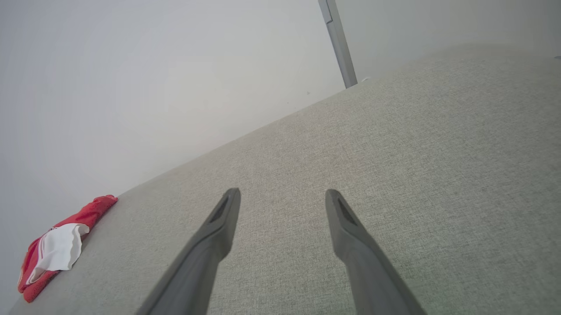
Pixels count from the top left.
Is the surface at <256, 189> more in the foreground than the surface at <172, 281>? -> no
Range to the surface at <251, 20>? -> about 51.1 centimeters
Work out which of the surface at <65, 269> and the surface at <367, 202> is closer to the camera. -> the surface at <367, 202>
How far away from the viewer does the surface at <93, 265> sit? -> about 34.2 centimeters
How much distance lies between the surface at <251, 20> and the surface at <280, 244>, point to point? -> about 51.4 centimeters
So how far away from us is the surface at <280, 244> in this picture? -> about 20.6 centimeters
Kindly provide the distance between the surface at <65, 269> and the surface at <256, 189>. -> about 40.2 centimeters
